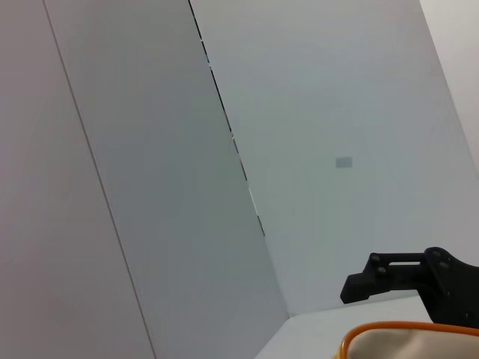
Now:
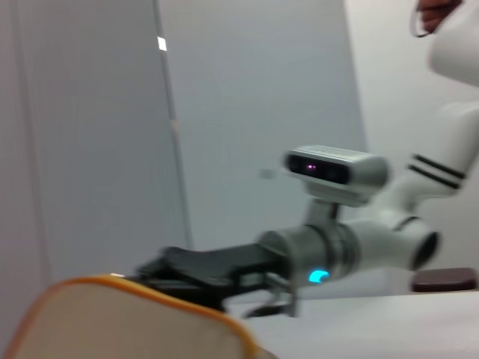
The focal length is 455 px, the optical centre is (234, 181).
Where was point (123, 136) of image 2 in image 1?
[185, 145]
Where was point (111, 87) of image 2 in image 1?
[164, 94]
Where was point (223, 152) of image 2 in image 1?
[290, 146]
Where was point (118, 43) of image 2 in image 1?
[163, 44]
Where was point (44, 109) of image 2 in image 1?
[106, 130]
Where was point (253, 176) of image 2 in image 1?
[328, 166]
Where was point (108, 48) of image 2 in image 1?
[155, 52]
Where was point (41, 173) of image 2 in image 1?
[115, 202]
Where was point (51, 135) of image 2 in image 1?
[117, 158]
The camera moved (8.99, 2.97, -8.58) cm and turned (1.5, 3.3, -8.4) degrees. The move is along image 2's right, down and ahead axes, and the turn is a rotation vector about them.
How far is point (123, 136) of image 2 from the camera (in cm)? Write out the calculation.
In image 1: (185, 145)
Lens distortion: small
With the camera's turn undone = (185, 145) rotated by (-1.5, -3.3, 8.4) degrees = (163, 148)
Disparity in x = 163 − 123 = 40 px
Pixels from centre = 163 − 234 = -71 px
Depth = (focal length × move right − pixels from centre × move ahead) / disparity = (455 × 8.99 − (-71) × (-8.58)) / 40 = (4090.45 − 609.18) / 40 = 3481.27 / 40 = 87.0 cm
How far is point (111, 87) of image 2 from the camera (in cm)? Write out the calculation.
In image 1: (164, 94)
Lens distortion: small
With the camera's turn undone = (164, 94) rotated by (-1.5, -3.3, 8.4) degrees = (150, 94)
Disparity in x = 150 − 111 = 39 px
Pixels from centre = 150 − 234 = -84 px
Depth = (focal length × move right − pixels from centre × move ahead) / disparity = (455 × 8.99 − (-84) × (-8.58)) / 39 = (4090.45 − 720.72) / 39 = 3369.73 / 39 = 86.4 cm
